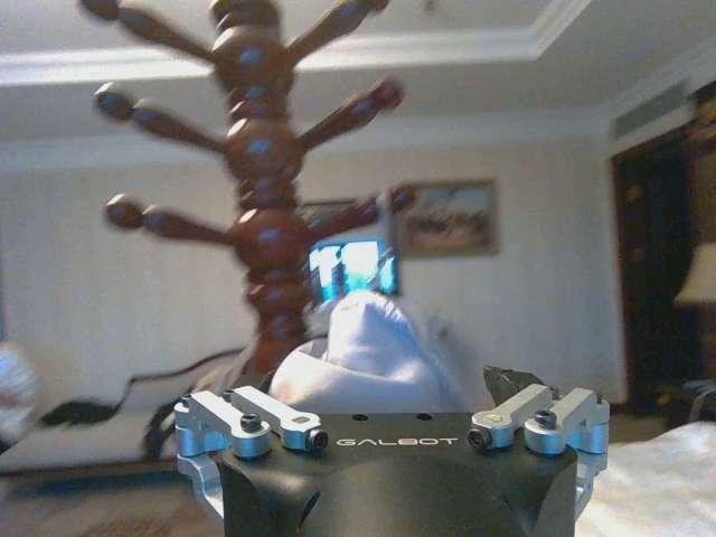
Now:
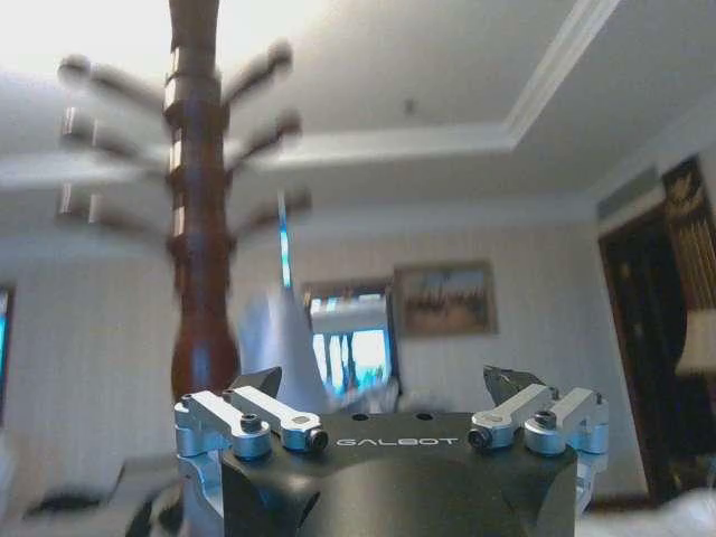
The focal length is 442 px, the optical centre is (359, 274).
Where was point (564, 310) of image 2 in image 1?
[567, 232]
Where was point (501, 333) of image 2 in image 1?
[503, 254]
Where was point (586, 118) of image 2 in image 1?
[626, 24]
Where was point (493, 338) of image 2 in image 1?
[495, 258]
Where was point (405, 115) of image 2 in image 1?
[424, 15]
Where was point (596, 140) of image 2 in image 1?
[630, 50]
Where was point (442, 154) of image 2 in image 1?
[460, 62]
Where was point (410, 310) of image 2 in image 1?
[412, 228]
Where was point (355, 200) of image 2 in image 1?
hidden
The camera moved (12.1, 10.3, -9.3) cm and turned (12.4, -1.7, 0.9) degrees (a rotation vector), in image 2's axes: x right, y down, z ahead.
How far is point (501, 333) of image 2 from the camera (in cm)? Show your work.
In image 1: (503, 254)
Lens distortion: small
Corrected for the turn = (503, 254) rotated by (-12.4, 1.7, -0.9) degrees = (520, 348)
Disparity in x = 520 - 501 = 19 px
Pixels from centre = 520 - 359 = 161 px
Depth = (focal length * move right - pixels from centre * move ahead) / disparity = (442 * 12.1 - 161 * (-9.3)) / 19 = (5348.2 - (-1497.3)) / 19 = 6845.5 / 19 = 360.3 cm
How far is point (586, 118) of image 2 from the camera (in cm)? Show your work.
In image 1: (626, 24)
Lens distortion: small
Corrected for the turn = (626, 24) rotated by (-12.4, 1.7, -0.9) degrees = (616, 131)
Disparity in x = 616 - 586 = 30 px
Pixels from centre = 616 - 359 = 257 px
Depth = (focal length * move right - pixels from centre * move ahead) / disparity = (442 * 12.1 - 257 * (-9.3)) / 30 = (5348.2 - (-2390.1)) / 30 = 7738.3 / 30 = 257.9 cm
